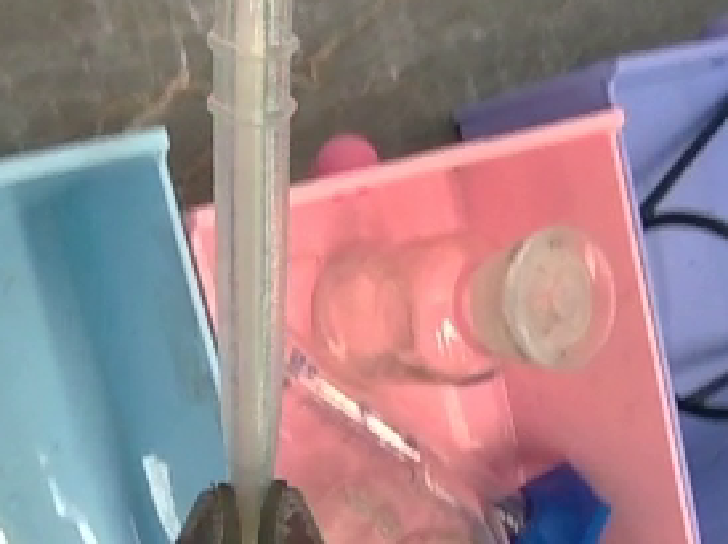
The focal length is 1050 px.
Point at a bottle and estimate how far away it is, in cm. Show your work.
Pixel: (453, 306)
Opposite edges: (456, 234), (468, 382)
Apparent span = √((468 - 456)² + (382 - 234)²) = 148 px
Actual span ≈ 4.3 cm
Depth = focal length × actual span / apparent span = 1050 × 4.3 / 148 = 30.5 cm
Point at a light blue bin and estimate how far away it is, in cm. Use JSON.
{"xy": [17, 293], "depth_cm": 28.9}
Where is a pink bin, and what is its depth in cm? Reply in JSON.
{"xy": [601, 417], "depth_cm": 34.7}
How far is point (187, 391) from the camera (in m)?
0.258
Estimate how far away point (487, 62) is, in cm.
38.2
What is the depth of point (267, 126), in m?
0.130
